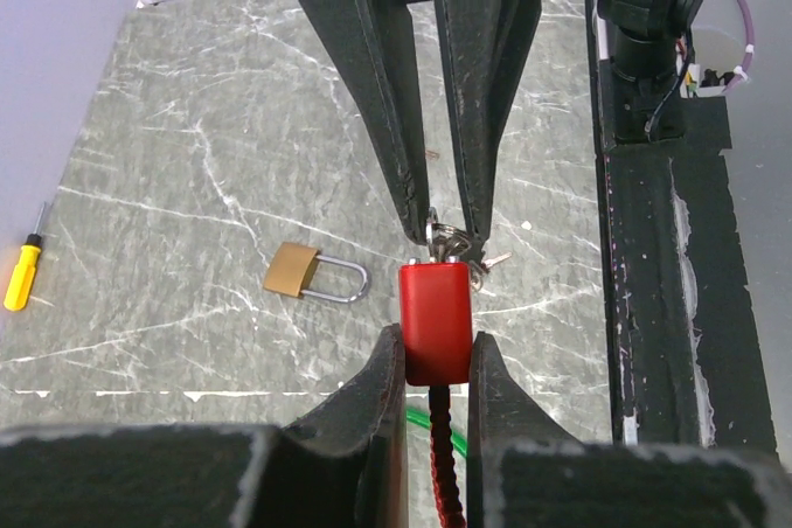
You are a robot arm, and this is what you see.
A gripper closing on the red lock needs an opening of about 17 millimetres.
The real-world length of the red lock comes to approximately 30 millimetres.
In the real scene, the red lock seen at (x=436, y=292) and the small brass padlock seen at (x=298, y=257) are separated by 453 millimetres, point to point.
